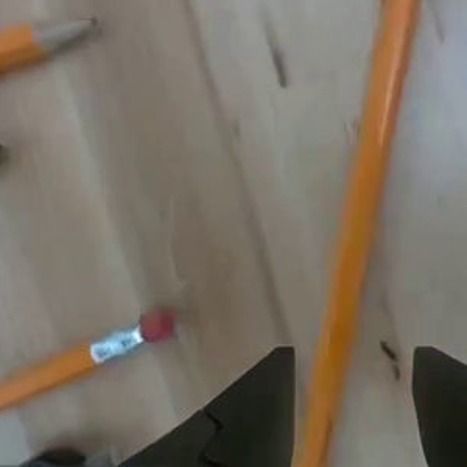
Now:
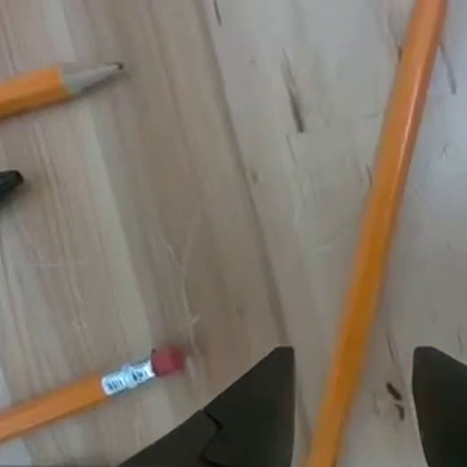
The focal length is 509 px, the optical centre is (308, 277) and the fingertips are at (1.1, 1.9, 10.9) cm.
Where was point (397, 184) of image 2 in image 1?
[384, 137]
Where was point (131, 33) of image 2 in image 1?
out of view
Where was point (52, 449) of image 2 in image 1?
[44, 418]
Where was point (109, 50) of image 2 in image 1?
[82, 3]
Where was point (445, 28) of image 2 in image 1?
out of view
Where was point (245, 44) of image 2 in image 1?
out of view
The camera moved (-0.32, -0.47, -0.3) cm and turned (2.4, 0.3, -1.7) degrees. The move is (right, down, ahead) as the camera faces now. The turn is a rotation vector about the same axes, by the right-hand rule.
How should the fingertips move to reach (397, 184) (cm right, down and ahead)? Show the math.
Match in image 1: (384, 137)
Lens distortion: small
With the camera's turn undone = (384, 137) rotated by (-2.4, -0.3, 1.7) degrees = (384, 162)
Shift in y = 162 - 184 = -22 px
Pixels from centre = 162 - 277 = -115 px
Depth = (focal length · move down - pixels from centre · move ahead) / shift = (509 · (-0.47) - (-115) · (-0.3)) / (-22) = (-239.23 - 34.5) / (-22) = -273.73 / (-22) = 12.4 cm
Right of the camera = (x - centre x) · depth / focal length = (397 - 308) · 12.4 / 509 = 2.2 cm
Down from the camera = (y - centre y) · depth / focal length = (184 - 277) · 12.4 / 509 = -2.3 cm
From the fingertips = (right, down, depth) - fingertips = (2.2, -2.3, 12.4) - (1.1, 1.9, 10.9) = (1.1, -4.2, 1.5) cm
Between the fingers? no
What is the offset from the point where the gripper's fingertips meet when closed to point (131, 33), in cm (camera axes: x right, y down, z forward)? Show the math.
Match in image 1: out of view, so can't triangulate
Depth ≈ 12.3 cm
Right of the camera = (x - centre x) · depth / focal length = (131 - 308) · 12.3 / 509 = -4.3 cm
Down from the camera = (y - centre y) · depth / focal length = (33 - 277) · 12.3 / 509 = -5.9 cm
From the fingertips = (right, down, depth) - fingertips = (-4.3, -5.9, 12.3) - (1.1, 1.9, 10.9) = (-5.4, -7.8, 1.4) cm
Between the fingers? no
